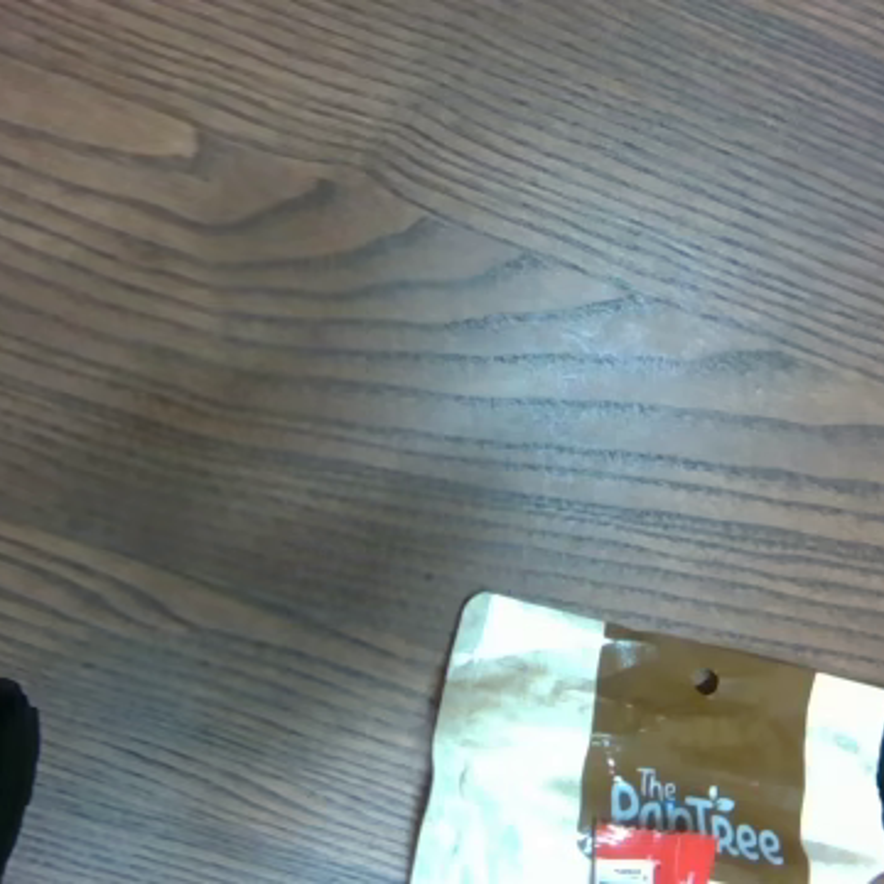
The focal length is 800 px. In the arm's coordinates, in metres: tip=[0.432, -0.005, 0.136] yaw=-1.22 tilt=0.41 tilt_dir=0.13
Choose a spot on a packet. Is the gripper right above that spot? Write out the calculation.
Packet: at (617, 725)
Going straight down, the gripper lands at: (400, 528)
Gap right in the picture ~ 0.067 m
Gap up in the picture ~ -0.062 m
Picture right, in the arm's axes = (cos(yaw), sin(yaw)) = (cos(-1.22), sin(-1.22)) = (0.344, -0.939)
Picture up, in the arm's axes = (-sin(yaw), cos(yaw)) = (0.939, 0.344)
Move = gap right * picture right + gap up * picture up = 0.067 * (0.344, -0.939) + (-0.062) * (0.939, 0.344) = (-0.035, -0.084) m
Target = tip + move = (0.432, -0.005) + (-0.035, -0.084) = (0.397, -0.089) m
Length of the move = sqrt((-0.035)**2 + (-0.084)**2) = 0.091 m
Lined up (within 0.02 m)? 0.091 >= 0.02, so no
